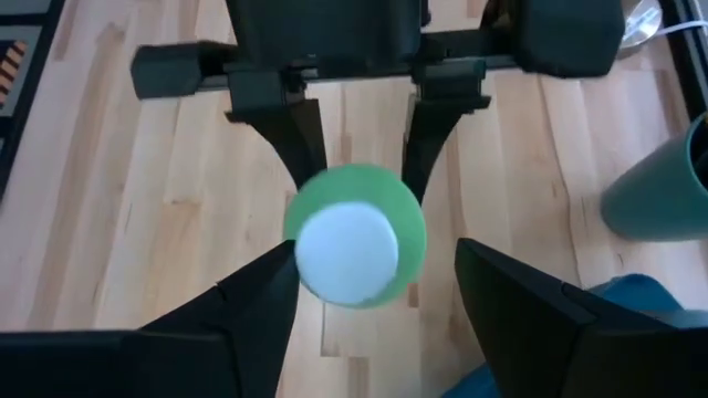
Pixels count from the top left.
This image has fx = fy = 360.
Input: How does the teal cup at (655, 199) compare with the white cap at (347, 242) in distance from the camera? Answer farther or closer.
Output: farther
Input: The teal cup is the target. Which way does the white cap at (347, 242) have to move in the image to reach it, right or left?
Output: right
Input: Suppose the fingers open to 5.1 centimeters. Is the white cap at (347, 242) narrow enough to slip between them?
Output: Yes.
